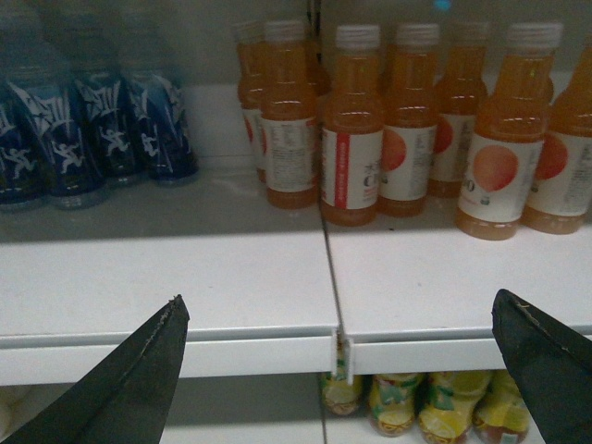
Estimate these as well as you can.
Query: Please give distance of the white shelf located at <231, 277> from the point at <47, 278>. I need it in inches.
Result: 6.7 inches
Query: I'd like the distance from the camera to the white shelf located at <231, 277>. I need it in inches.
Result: 13.3 inches
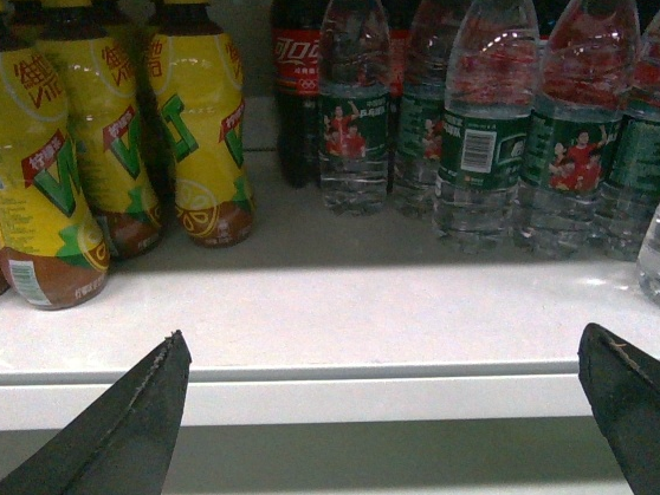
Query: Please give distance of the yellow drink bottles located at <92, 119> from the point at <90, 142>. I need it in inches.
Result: 0.7 inches
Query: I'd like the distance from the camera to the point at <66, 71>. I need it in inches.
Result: 11.9 inches
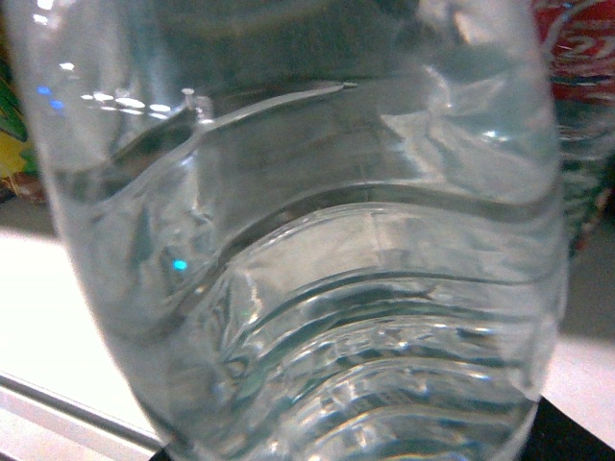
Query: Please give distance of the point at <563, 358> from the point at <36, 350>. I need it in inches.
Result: 12.6 inches
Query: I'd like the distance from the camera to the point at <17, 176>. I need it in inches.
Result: 13.1 inches
